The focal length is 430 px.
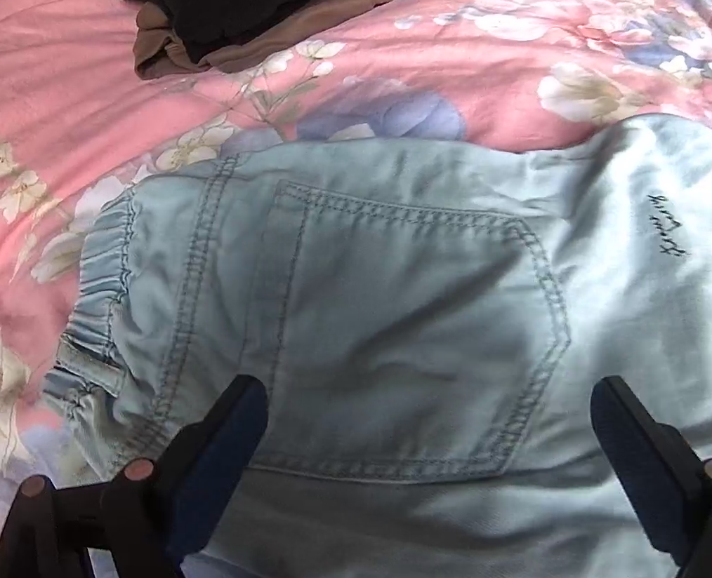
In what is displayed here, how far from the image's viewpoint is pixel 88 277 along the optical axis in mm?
153

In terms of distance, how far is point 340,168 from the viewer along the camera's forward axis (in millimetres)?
171

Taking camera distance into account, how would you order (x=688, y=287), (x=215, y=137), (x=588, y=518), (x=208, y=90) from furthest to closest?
(x=208, y=90)
(x=215, y=137)
(x=688, y=287)
(x=588, y=518)

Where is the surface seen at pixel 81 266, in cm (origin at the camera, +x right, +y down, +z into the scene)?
(-11.8, -0.7, 15.6)

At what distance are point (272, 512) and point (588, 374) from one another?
10.6 centimetres

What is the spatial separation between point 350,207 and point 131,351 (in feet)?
0.325

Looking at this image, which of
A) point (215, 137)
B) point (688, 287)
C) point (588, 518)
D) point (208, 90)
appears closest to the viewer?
point (588, 518)

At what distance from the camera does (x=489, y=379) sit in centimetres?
12.1

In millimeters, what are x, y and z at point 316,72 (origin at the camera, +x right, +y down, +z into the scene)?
(-32, -147, 270)

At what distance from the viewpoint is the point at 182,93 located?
28.1 cm

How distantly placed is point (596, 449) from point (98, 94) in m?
0.433

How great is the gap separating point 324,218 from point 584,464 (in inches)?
4.86

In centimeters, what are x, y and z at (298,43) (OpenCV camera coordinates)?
(-5.3, -19.2, 30.0)

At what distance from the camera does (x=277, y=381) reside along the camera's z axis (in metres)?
0.142

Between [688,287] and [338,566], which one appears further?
[688,287]

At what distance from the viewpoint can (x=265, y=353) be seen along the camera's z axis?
14.6cm

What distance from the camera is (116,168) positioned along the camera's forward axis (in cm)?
24.8

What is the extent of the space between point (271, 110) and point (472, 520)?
9.69 inches

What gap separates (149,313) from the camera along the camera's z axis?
144 mm

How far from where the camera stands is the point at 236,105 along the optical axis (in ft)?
0.861

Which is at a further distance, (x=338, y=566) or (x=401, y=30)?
(x=401, y=30)

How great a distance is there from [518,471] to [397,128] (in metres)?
0.181

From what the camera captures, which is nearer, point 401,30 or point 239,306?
point 239,306
